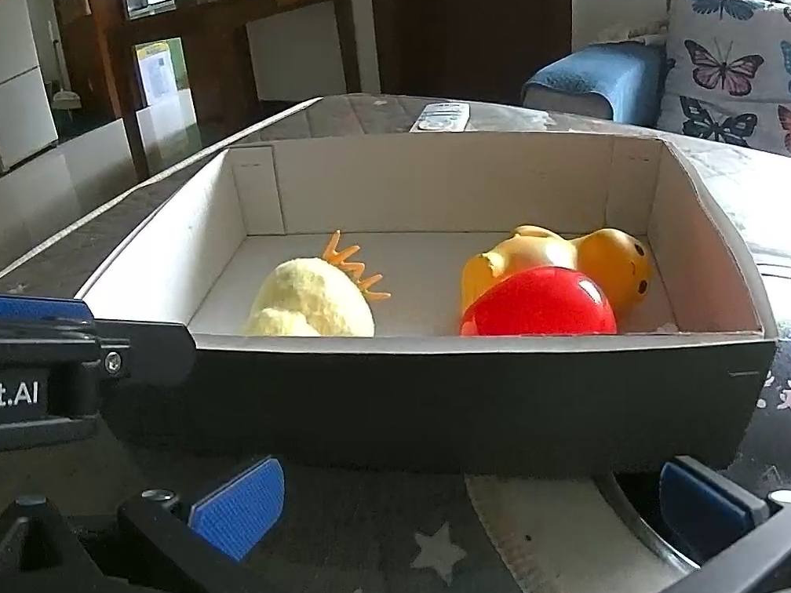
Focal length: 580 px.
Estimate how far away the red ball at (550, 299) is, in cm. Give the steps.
Physical size ≈ 4.9 cm
Edge pixels: (475, 301), (607, 299)
Size in the image = √((607 − 475)² + (301 − 299)²) = 132 px
Distance from the camera = focal length × physical size / size in the image = 580 × 4.9 / 132 = 21.5 cm
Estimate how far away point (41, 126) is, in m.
2.98
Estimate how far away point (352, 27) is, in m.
2.28
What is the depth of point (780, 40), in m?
1.29
